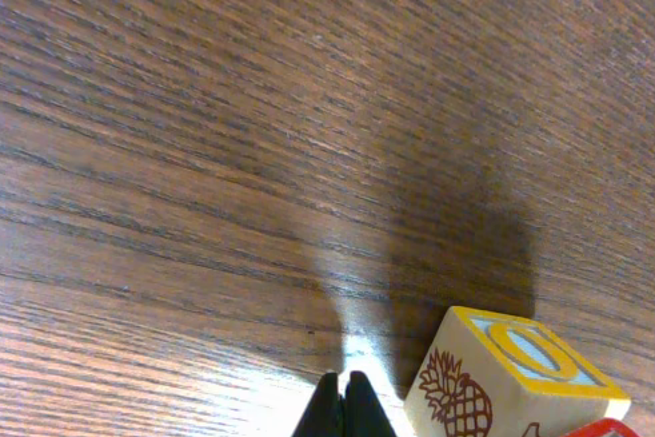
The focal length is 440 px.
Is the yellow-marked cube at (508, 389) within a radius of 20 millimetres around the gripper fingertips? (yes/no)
no
